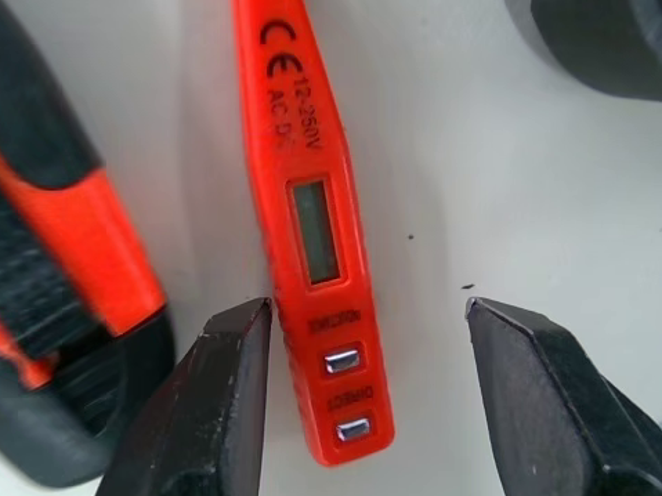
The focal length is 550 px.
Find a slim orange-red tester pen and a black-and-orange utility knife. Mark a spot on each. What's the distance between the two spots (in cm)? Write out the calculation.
Slim orange-red tester pen: pixel (313, 218), depth ≈ 9.0 cm
Black-and-orange utility knife: pixel (3, 253), depth ≈ 7.3 cm
Offset in the image plane ≈ 4.2 cm
Depth offset = 9.0 - 7.3 = 1.7 cm
Straight-line distance = √(offset in the image plane² + depth offset²) = √(4.2² + 1.7²) = 4.5 cm
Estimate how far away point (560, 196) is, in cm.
10.9
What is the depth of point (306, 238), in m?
0.09
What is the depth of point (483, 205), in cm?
10.5
